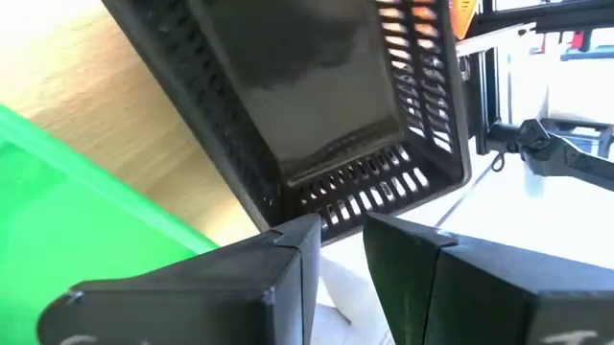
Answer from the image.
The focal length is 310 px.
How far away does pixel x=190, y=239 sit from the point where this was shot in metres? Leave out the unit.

0.153

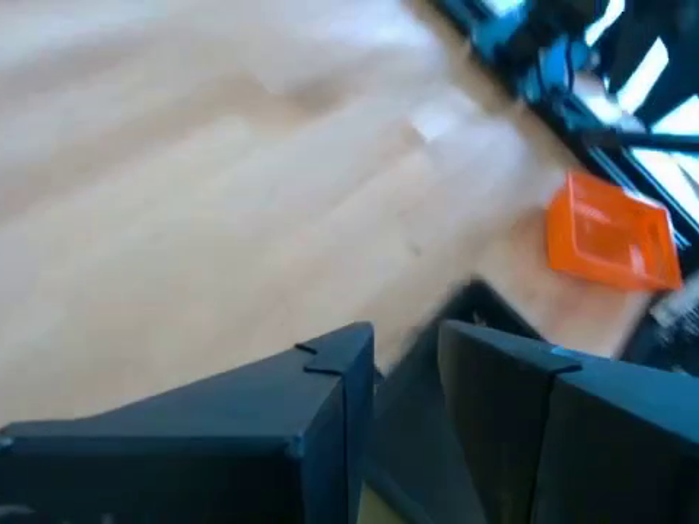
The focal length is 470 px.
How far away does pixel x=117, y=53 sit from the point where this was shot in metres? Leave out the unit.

0.481

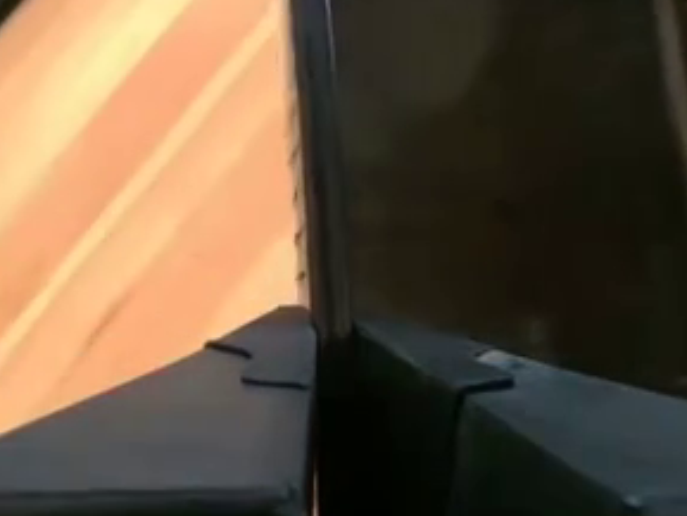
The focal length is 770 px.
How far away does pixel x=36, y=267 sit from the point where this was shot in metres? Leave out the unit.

0.435

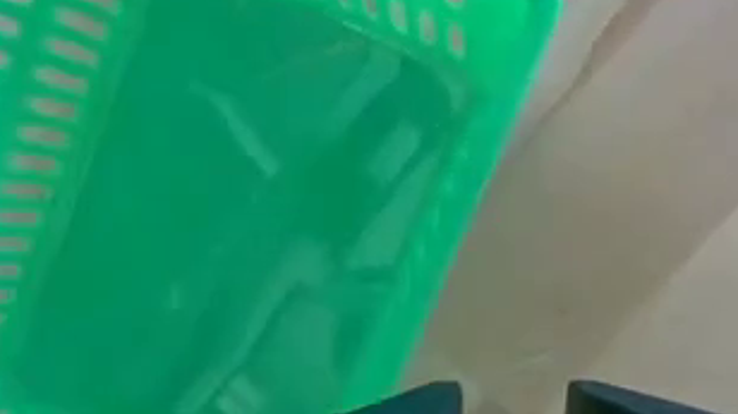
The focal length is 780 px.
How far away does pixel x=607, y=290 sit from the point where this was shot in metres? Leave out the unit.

0.186

